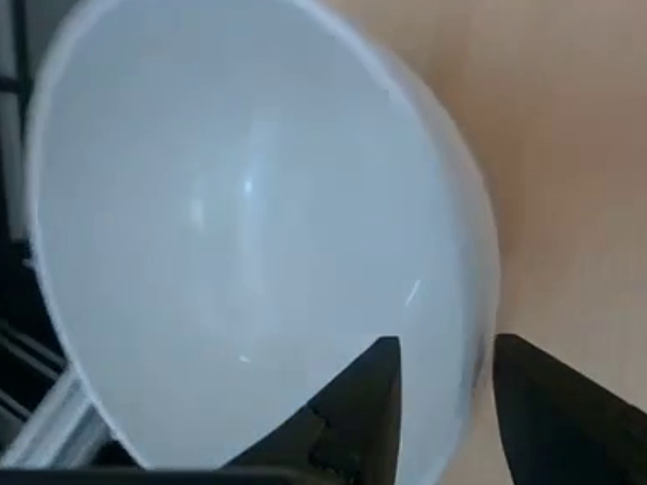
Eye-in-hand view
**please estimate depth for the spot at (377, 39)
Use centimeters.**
18.5 cm

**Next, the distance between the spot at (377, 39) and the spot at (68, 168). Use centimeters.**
10.6 cm

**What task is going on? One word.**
Grasping

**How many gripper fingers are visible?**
Two fingers

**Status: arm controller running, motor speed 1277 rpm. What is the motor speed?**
The motor speed is 1277 rpm.

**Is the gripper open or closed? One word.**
Open

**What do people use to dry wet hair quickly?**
A hair dryer

